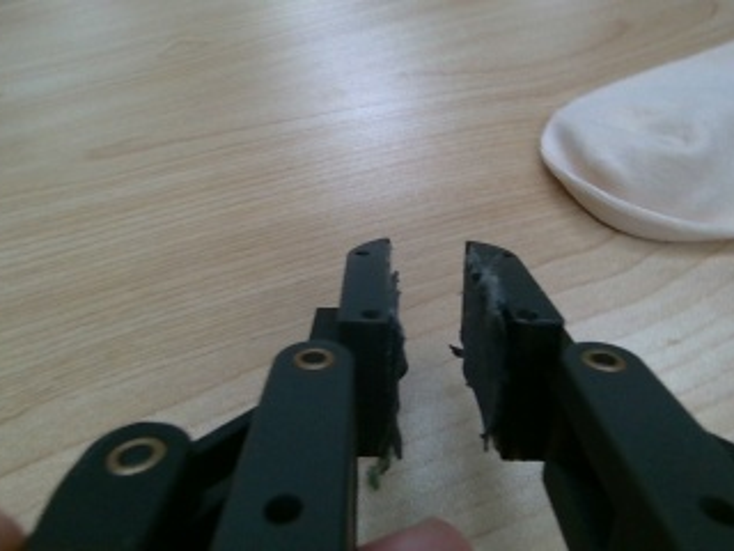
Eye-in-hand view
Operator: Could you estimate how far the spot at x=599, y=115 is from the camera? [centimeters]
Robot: ~16.2 cm
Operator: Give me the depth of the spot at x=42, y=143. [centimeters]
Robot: ~18.0 cm
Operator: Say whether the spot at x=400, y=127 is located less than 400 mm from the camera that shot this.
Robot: Yes
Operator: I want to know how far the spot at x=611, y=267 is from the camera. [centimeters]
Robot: ~13.2 cm
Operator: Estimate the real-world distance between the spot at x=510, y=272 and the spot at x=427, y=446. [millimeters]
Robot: ~45 mm
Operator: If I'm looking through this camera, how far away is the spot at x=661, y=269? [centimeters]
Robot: ~13.0 cm
